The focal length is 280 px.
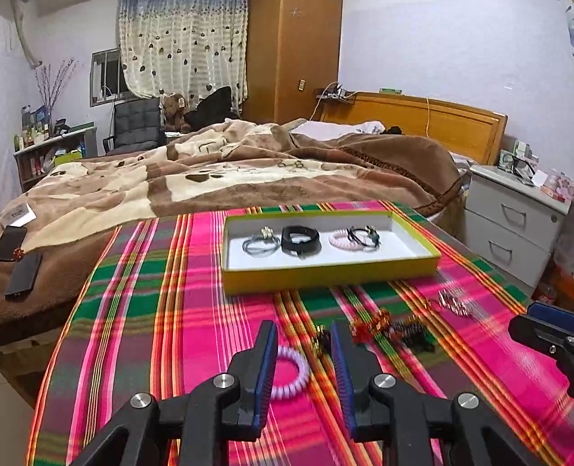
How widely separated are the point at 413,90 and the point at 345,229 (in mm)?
1507

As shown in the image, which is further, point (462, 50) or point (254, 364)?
point (462, 50)

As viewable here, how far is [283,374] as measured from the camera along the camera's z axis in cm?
20.8

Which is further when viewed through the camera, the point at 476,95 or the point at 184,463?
the point at 476,95

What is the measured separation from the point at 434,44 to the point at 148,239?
177.5 centimetres

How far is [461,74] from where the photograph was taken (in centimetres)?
112.5

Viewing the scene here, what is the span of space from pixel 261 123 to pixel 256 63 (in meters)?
0.589

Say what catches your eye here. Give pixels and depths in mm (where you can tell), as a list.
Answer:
- bright checked cloth (152, 301): 281 mm
- yellow box (332, 277): 311 mm
- purple curly hair tie (289, 374)

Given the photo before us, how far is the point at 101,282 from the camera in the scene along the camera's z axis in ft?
0.994

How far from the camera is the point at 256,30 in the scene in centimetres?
203.6

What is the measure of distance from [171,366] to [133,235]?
29.0cm

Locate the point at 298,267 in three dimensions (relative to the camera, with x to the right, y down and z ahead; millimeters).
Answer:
(12, 38, 297)

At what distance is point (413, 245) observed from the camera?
39.7cm

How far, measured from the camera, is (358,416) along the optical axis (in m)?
0.063

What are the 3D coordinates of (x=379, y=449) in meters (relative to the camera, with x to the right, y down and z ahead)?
(0.063, 0.151, 0.143)

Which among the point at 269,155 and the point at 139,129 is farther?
the point at 139,129

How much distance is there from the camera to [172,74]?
84.89 inches

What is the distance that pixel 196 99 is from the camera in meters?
2.393
